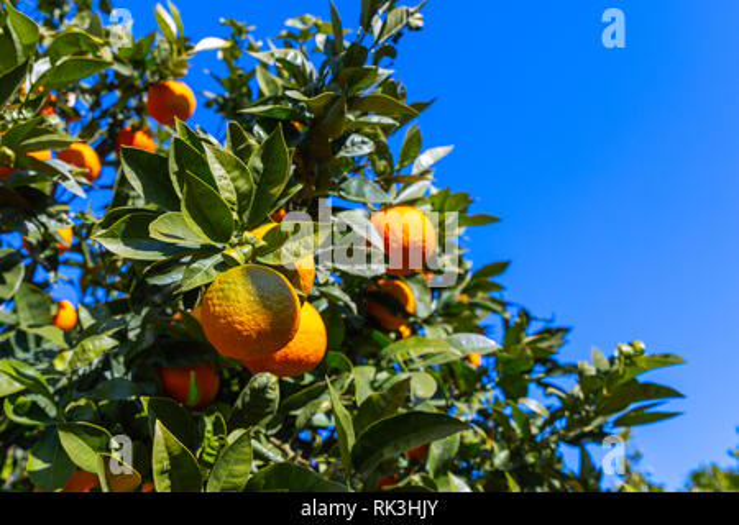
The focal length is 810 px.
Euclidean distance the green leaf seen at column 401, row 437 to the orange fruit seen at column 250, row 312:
16.9 centimetres.
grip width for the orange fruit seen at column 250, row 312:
7.1 centimetres.
